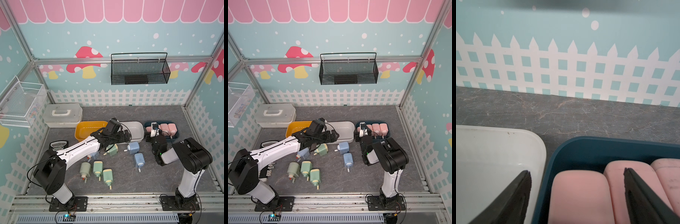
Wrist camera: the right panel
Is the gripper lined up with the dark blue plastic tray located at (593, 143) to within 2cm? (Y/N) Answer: N
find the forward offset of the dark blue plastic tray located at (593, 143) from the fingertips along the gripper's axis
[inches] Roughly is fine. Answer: 3in
